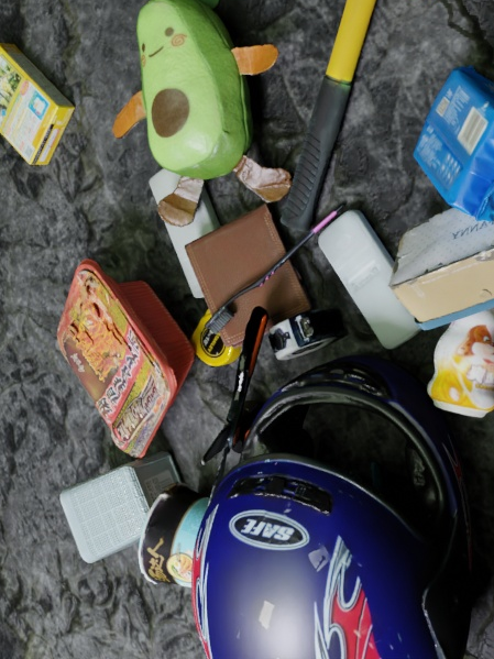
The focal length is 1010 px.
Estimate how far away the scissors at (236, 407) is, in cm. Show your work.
Edges: (268, 312), (214, 475)
Actual size across the line of sight ≈ 16.5 cm
Apparent size = sqrt((268 - 214)^2 + (475 - 312)^2) = 172 px
Depth = focal length * actual size / apparent size = 1010 * 16.5 / 172 = 96.9 cm
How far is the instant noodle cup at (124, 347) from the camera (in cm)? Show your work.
Edges: (76, 268), (163, 420)
Actual size across the line of sight ≈ 19.3 cm
Apparent size = sqrt((163 - 76)^2 + (420 - 268)^2) = 175 px
Depth = focal length * actual size / apparent size = 1010 * 19.3 / 175 = 111.4 cm
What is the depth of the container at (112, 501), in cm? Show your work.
Edges: (69, 527), (180, 479)
Actual size across the line of sight ≈ 13.8 cm
Apparent size = sqrt((180 - 69)^2 + (527 - 479)^2) = 121 px
Depth = focal length * actual size / apparent size = 1010 * 13.8 / 121 = 115.2 cm
